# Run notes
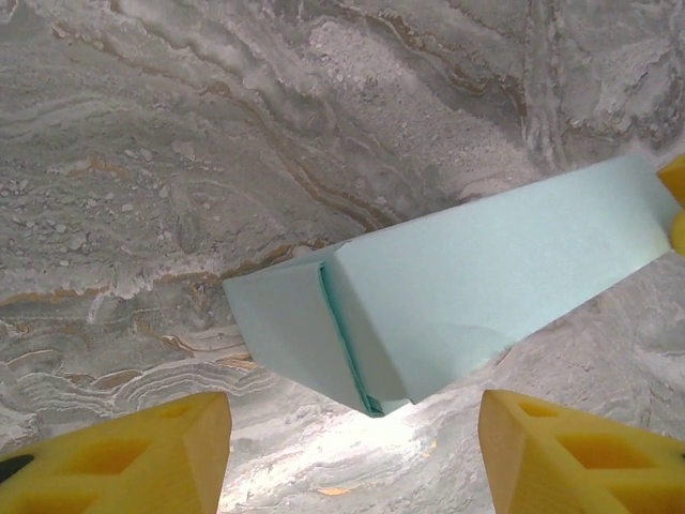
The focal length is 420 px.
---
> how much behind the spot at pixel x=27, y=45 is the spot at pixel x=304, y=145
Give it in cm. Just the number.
5.3
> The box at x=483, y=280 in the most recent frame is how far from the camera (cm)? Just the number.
10.9
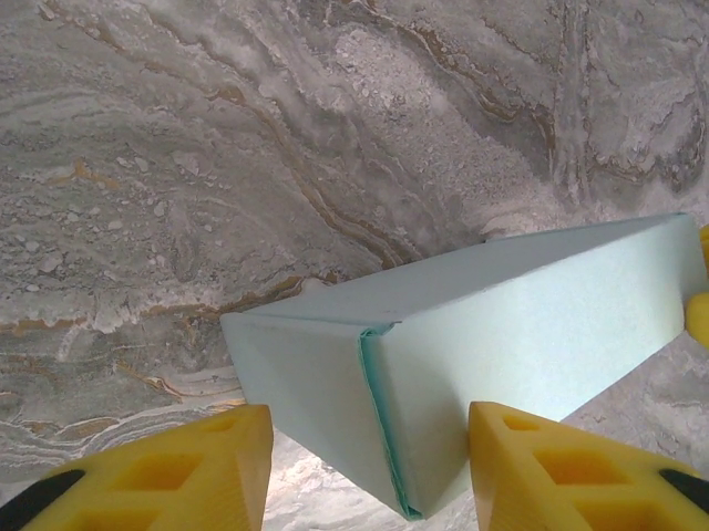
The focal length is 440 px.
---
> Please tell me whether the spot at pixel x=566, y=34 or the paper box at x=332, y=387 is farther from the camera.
spot at pixel x=566, y=34
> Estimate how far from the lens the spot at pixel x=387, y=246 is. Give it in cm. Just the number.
21.2
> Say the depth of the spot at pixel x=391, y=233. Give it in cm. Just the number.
21.4
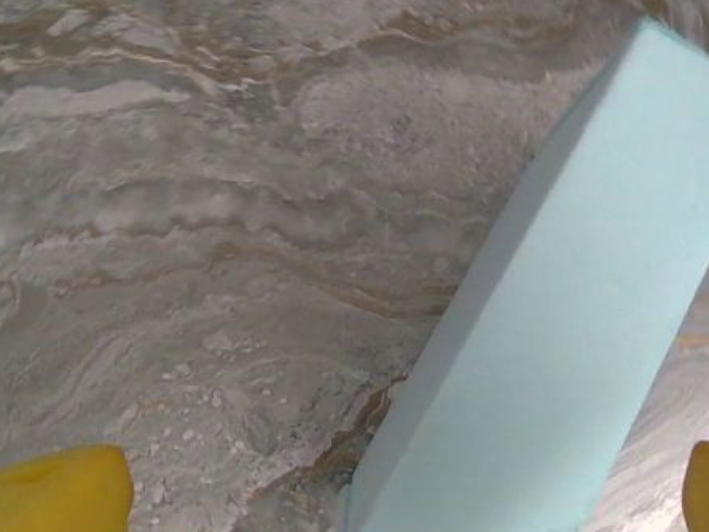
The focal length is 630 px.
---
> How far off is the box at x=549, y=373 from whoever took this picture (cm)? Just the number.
13.4
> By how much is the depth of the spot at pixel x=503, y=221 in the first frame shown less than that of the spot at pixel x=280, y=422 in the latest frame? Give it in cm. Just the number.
11.5
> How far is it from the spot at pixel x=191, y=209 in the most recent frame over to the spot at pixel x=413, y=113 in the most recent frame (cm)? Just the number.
9.6
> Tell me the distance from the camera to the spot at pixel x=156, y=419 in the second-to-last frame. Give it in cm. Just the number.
15.5
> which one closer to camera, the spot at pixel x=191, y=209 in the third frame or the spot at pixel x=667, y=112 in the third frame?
spot at pixel x=667, y=112 in the third frame
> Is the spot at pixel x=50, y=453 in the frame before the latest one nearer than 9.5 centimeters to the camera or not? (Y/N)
N.
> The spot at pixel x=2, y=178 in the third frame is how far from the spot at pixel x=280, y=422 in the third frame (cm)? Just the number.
14.2
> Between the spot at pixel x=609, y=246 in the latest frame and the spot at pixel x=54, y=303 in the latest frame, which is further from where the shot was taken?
spot at pixel x=54, y=303 in the latest frame
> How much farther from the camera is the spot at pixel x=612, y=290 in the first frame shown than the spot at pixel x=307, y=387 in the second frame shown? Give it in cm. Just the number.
21.9
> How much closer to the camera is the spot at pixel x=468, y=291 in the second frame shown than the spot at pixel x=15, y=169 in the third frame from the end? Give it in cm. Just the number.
5.1
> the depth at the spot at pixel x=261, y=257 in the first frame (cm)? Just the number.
19.7
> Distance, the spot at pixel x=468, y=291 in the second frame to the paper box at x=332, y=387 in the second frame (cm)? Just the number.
3.9
